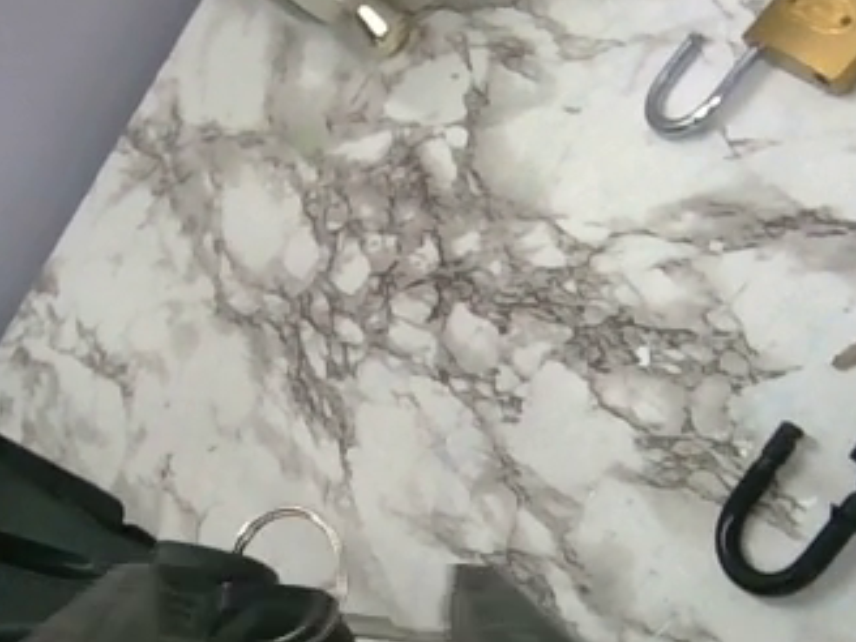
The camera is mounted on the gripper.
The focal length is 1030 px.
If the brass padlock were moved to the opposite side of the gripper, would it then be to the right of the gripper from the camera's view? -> No
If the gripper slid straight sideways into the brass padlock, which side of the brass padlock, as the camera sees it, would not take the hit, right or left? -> Right
